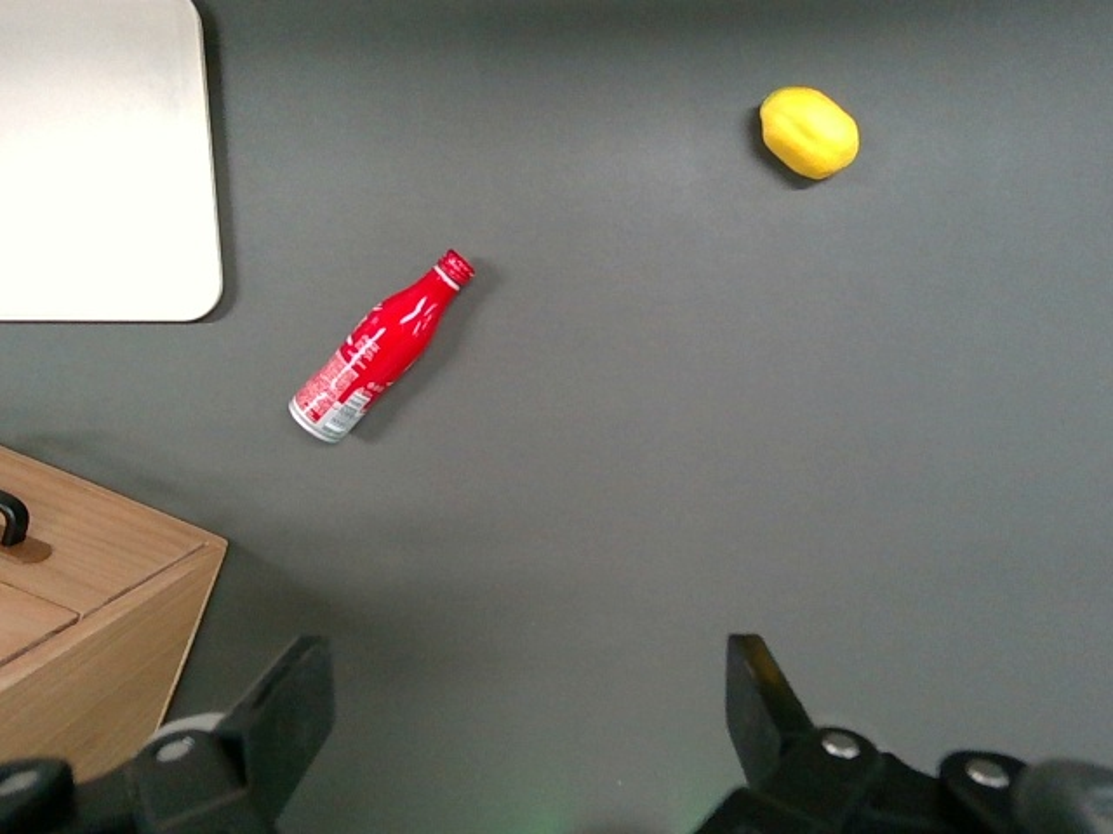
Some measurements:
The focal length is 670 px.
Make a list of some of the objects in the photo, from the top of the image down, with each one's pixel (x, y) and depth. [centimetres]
- yellow lemon: [804, 127]; 50.4 cm
- white tray: [108, 200]; 56.1 cm
- red bottle: [400, 327]; 51.9 cm
- wooden drawer box: [103, 598]; 46.3 cm

